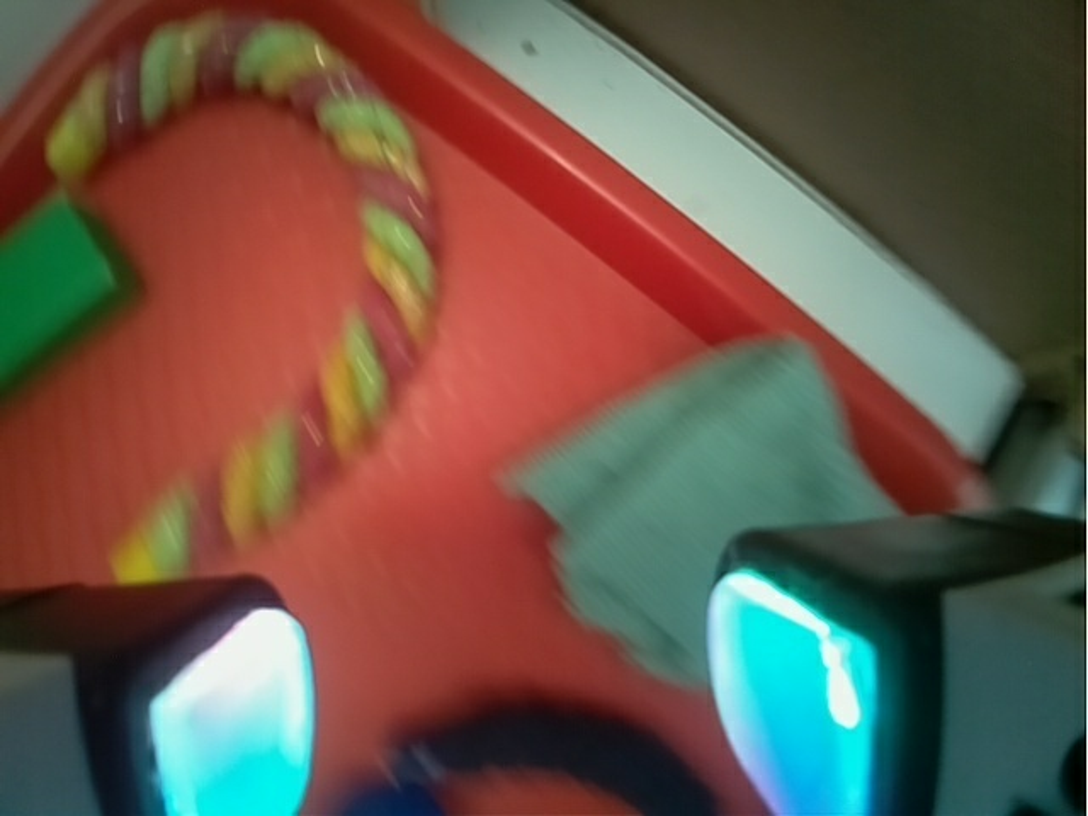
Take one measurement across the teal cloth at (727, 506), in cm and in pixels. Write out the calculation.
Real size ≈ 8.2 cm
Edges: (566, 596), (847, 440)
Apparent size = √((847 - 566)² + (596 - 440)²) = 321 px
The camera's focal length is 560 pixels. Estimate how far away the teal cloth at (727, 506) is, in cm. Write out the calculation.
Distance = focal length × real size / apparent size = 560 × 8.2 / 321 = 14.3 cm
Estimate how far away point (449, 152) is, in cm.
15.2
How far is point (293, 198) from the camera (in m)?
0.149
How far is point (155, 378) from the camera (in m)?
0.145
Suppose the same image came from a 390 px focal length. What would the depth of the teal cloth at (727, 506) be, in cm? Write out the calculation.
Distance = focal length × real size / apparent size = 390 × 8.2 / 321 = 10.0 cm
